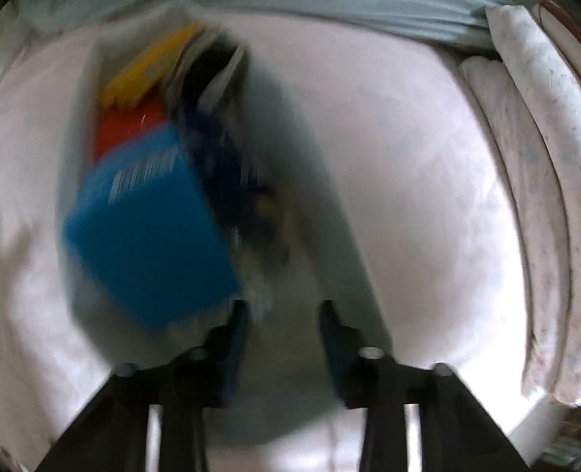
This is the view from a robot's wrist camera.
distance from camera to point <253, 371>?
15.9 centimeters
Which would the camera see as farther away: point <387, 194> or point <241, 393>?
point <387, 194>
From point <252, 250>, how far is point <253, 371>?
9.0 centimeters
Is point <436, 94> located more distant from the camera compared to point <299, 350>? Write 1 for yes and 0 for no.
1
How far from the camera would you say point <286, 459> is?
14.6 centimeters
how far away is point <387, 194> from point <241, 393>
20.9 centimeters
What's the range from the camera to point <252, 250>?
17.6 centimeters
